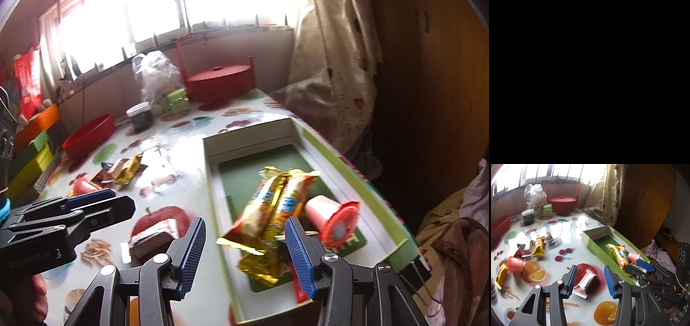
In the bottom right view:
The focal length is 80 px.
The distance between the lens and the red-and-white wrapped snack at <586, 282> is 154 mm.
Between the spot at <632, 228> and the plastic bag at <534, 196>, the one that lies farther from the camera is the spot at <632, 228>.
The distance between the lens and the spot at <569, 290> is 70 mm.
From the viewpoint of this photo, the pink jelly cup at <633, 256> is 231 mm away.
